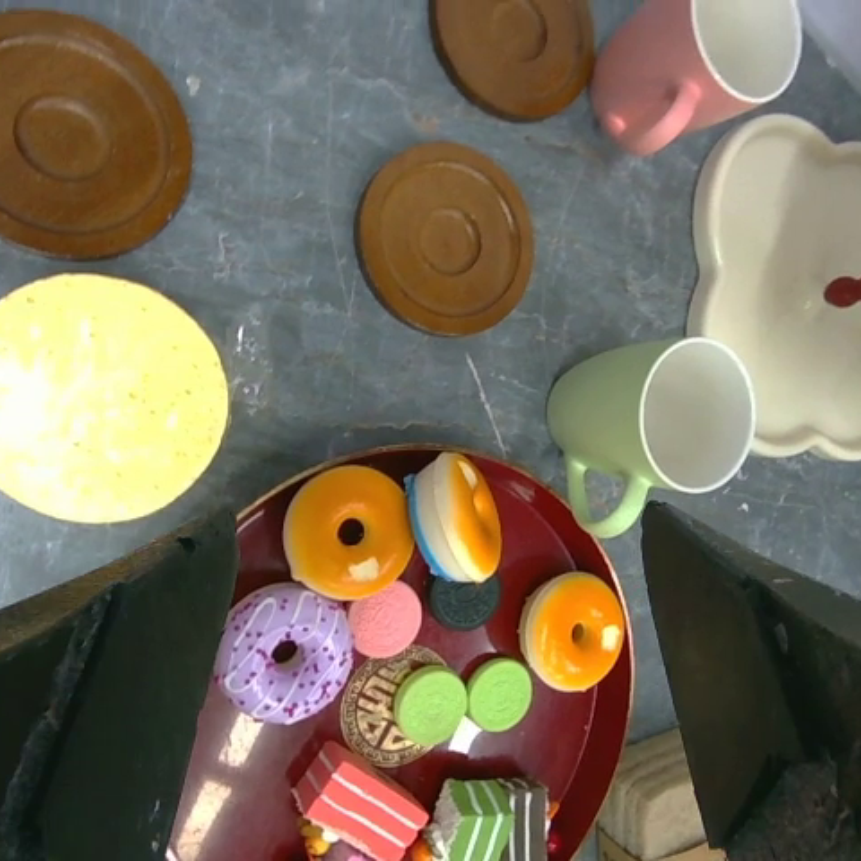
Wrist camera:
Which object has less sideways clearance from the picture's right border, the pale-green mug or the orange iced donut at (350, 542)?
The pale-green mug.

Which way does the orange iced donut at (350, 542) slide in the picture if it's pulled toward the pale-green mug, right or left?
Right.

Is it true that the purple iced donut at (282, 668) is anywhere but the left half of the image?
No.

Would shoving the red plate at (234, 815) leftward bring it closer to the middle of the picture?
No.

